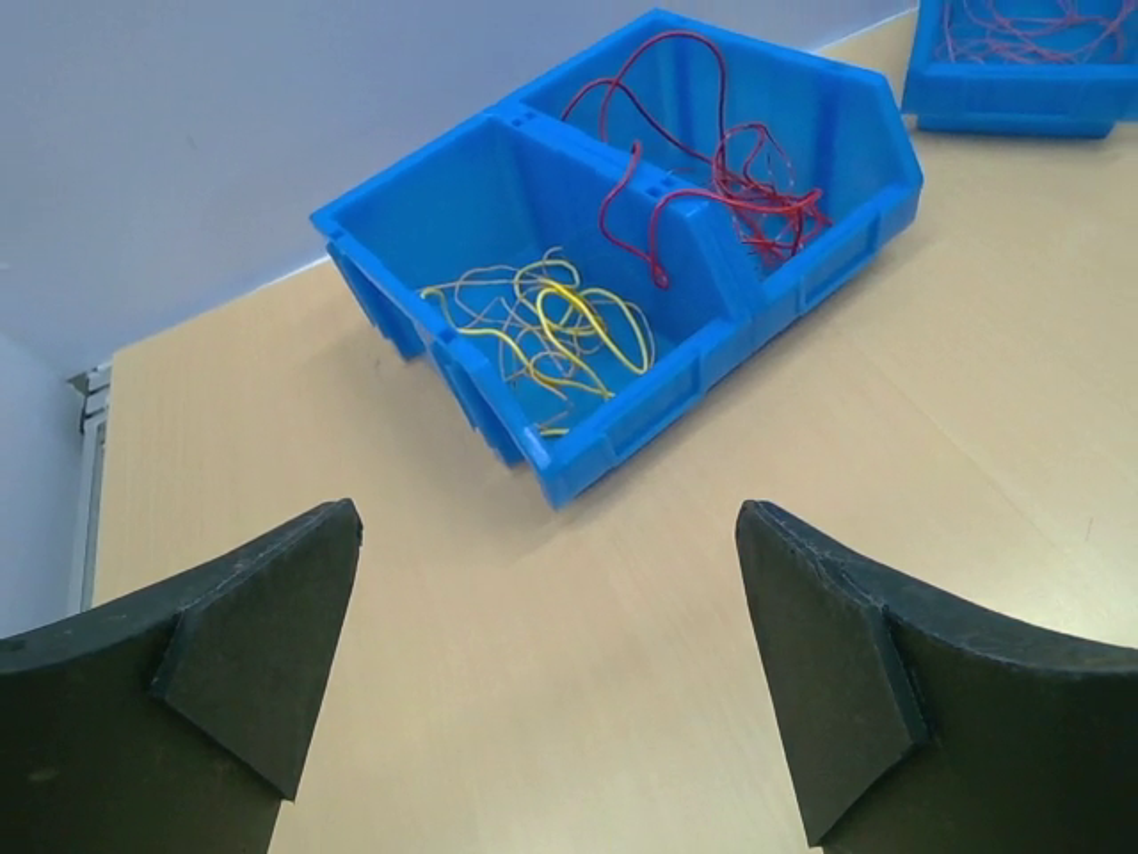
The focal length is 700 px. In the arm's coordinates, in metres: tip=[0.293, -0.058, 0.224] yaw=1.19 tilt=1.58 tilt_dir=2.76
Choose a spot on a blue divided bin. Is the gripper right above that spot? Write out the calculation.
Blue divided bin: pixel (500, 191)
Where the gripper would land: (672, 773)
Offset right in the picture ≈ -0.083 m
Offset up in the picture ≈ 0.391 m
Picture right, in the arm's axes = (cos(yaw), sin(yaw)) = (cos(1.19), sin(1.19)) = (0.372, 0.928)
Picture up, in the arm's axes = (-sin(yaw), cos(yaw)) = (-0.928, 0.372)
Move = offset right × picture right + offset up × picture up = -0.083 × (0.372, 0.928) + 0.391 × (-0.928, 0.372) = (-0.394, 0.068) m
Target = tip + move = (0.293, -0.058) + (-0.394, 0.068) = (-0.101, 0.010) m
Length of the move = √((-0.394)² + 0.068²) = 0.400 m
Lined up (within 0.02 m)? 0.400 ≥ 0.02, so no
